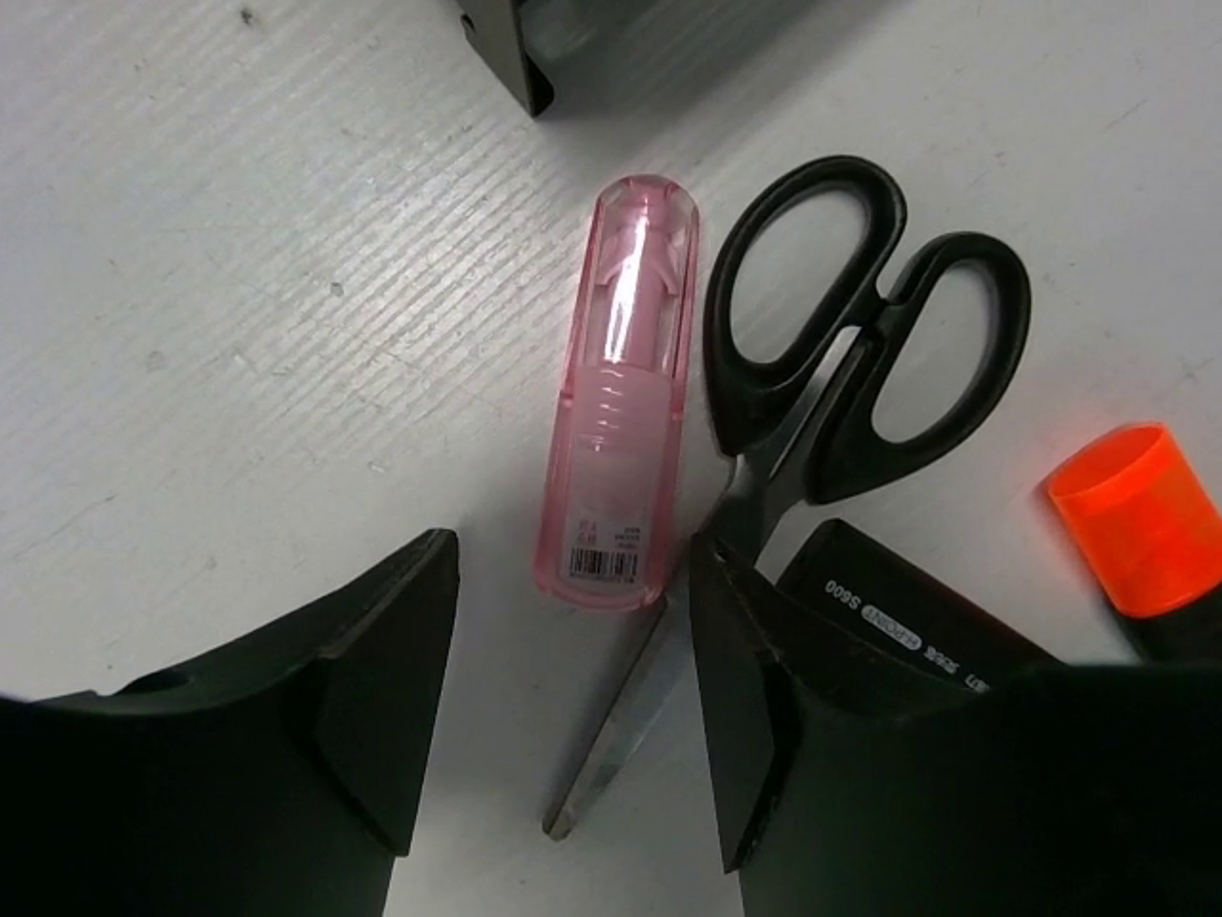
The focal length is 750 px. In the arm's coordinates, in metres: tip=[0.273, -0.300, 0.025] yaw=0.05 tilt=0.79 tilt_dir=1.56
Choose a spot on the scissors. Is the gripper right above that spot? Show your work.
Scissors: at (799, 438)
Going straight down, the gripper lands at: (569, 550)
Error right in the image: about 0.047 m
Error up in the image: about 0.023 m
Image right, in the arm's axes = (cos(yaw), sin(yaw)) = (cos(0.05), sin(0.05)) = (0.999, 0.050)
Image up, in the arm's axes = (-sin(yaw), cos(yaw)) = (-0.050, 0.999)
Move = error right * image right + error up * image up = 0.047 * (0.999, 0.050) + 0.023 * (-0.050, 0.999) = (0.046, 0.025) m
New position = tip + move = (0.273, -0.300) + (0.046, 0.025) = (0.319, -0.275) m
Distance to move = sqrt(0.046^2 + 0.025^2) = 0.052 m
Lined up (within 0.02 m)? 0.052 >= 0.02, so no
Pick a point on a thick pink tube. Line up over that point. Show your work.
Thick pink tube: at (613, 467)
Going straight down, the gripper lands at: (569, 550)
Error right in the image: about 0.008 m
Error up in the image: about 0.018 m
Image right, in the arm's axes = (cos(yaw), sin(yaw)) = (cos(0.05), sin(0.05)) = (0.999, 0.050)
Image up, in the arm's axes = (-sin(yaw), cos(yaw)) = (-0.050, 0.999)
Move = error right * image right + error up * image up = 0.008 * (0.999, 0.050) + 0.018 * (-0.050, 0.999) = (0.007, 0.018) m
New position = tip + move = (0.273, -0.300) + (0.007, 0.018) = (0.280, -0.282) m
Distance to move = sqrt(0.007^2 + 0.018^2) = 0.019 m
Lined up before the move (within 0.02 m)? 0.019 < 0.02, so yes
